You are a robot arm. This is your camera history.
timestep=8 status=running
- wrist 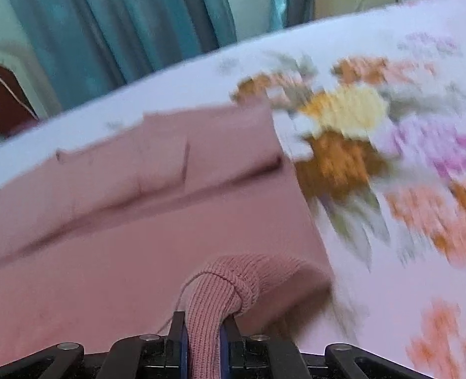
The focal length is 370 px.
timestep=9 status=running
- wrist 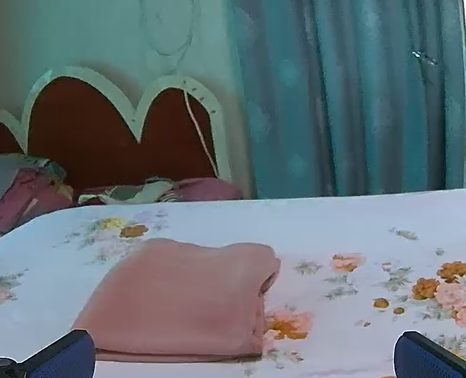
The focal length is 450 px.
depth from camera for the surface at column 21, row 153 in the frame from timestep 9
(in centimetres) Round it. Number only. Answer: 210
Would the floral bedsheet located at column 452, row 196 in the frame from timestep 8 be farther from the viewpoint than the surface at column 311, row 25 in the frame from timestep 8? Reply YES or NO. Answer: NO
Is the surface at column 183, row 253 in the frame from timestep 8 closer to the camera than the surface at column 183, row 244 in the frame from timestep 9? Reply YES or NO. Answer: YES
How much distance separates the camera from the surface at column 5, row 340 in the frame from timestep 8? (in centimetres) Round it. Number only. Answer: 29
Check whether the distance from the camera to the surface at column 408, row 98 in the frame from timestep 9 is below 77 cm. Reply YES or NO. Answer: NO
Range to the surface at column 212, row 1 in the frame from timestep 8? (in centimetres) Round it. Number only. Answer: 132
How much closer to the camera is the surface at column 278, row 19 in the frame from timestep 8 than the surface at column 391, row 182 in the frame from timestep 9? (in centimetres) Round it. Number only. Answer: 26
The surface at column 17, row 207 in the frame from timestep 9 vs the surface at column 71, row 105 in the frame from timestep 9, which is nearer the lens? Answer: surface at column 17, row 207 in the frame from timestep 9
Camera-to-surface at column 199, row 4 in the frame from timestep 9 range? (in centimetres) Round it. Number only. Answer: 175
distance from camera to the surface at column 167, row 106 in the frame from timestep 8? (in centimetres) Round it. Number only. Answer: 61
